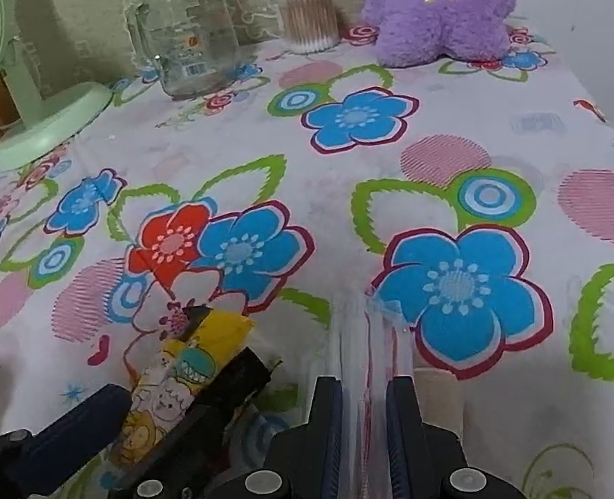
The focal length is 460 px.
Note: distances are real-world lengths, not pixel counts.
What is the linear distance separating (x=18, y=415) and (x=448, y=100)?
0.34 m

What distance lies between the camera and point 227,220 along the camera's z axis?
0.27 m

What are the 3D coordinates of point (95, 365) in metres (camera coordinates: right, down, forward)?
(-0.108, 0.056, 0.211)

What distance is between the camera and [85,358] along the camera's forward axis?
216 mm

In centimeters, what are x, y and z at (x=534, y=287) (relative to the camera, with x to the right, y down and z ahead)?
(9.8, 1.6, 18.3)

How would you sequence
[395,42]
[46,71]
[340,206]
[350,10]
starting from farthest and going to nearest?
1. [46,71]
2. [350,10]
3. [395,42]
4. [340,206]

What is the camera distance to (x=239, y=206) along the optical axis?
0.903 feet

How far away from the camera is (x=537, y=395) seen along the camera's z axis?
0.15 m

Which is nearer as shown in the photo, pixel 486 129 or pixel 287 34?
pixel 486 129

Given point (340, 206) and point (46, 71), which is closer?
point (340, 206)

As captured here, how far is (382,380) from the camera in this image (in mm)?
135

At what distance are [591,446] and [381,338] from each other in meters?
0.09

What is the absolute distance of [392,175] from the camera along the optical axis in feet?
0.86

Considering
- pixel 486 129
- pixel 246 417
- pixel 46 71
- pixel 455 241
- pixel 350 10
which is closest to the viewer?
pixel 246 417

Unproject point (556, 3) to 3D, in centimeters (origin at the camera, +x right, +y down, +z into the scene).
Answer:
(28.0, -29.6, 42.8)

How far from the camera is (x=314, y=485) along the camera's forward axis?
0.08 metres

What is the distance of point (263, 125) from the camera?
0.35 m

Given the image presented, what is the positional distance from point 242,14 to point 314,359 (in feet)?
1.52

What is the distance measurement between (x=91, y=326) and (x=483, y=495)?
222 mm

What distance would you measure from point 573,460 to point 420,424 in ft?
0.27

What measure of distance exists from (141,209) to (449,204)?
0.20 m

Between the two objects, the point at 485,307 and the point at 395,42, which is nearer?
the point at 485,307

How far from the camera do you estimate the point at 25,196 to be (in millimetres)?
386
